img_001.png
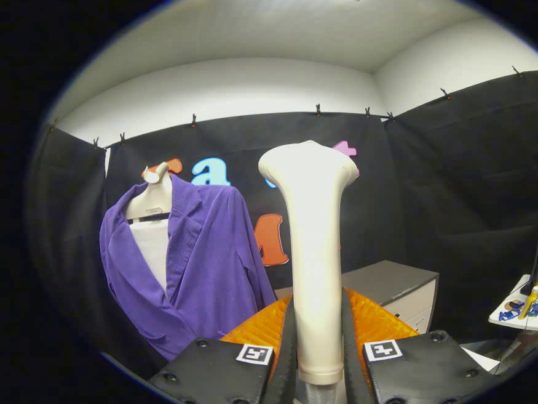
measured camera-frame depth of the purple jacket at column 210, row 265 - 408mm
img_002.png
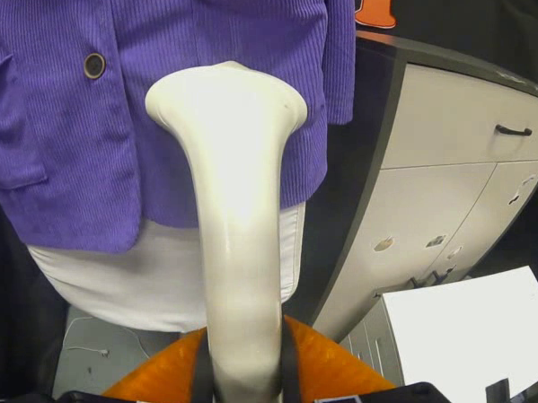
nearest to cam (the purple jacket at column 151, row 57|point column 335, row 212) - the purple jacket at column 151, row 57
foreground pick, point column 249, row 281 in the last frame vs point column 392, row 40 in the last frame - point column 249, row 281 in the last frame
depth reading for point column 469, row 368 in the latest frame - 427mm
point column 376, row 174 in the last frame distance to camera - 339mm
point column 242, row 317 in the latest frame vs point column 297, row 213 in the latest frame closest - point column 242, row 317 in the latest frame
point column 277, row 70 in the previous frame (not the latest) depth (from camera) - 1296mm
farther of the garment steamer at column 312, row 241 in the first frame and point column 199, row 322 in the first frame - point column 199, row 322 in the first frame
